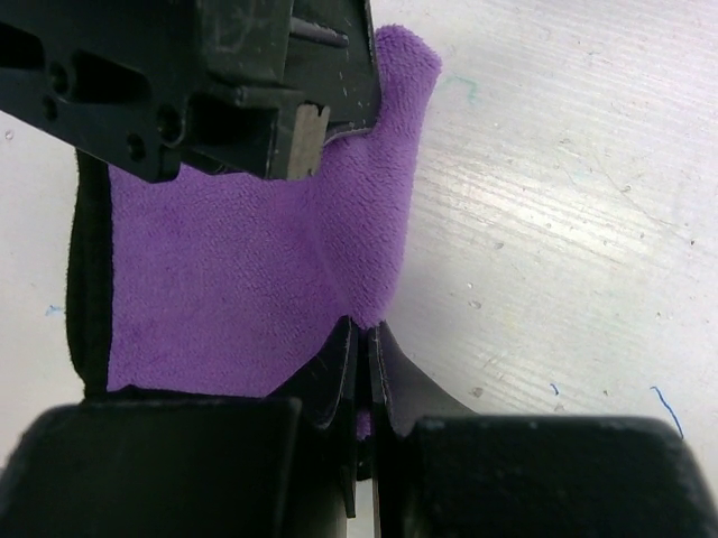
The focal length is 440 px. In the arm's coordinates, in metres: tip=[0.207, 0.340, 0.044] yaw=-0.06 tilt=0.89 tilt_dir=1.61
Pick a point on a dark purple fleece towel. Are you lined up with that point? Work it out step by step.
Dark purple fleece towel: at (240, 268)
Spot straight below the gripper: (374, 320)
Offset right in the image: about -0.052 m
Offset up in the image: about 0.021 m
Image right, in the arm's axes = (cos(yaw), sin(yaw)) = (cos(-0.06), sin(-0.06)) = (0.998, -0.060)
Image up, in the arm's axes = (-sin(yaw), cos(yaw)) = (0.060, 0.998)
Move = offset right * image right + offset up * image up = -0.052 * (0.998, -0.060) + 0.021 * (0.060, 0.998) = (-0.051, 0.024) m
Target = tip + move = (0.207, 0.340) + (-0.051, 0.024) = (0.156, 0.364) m
Length of the move = sqrt((-0.051)^2 + 0.024^2) = 0.056 m
Lined up (within 0.02 m)? 0.056 >= 0.02, so no
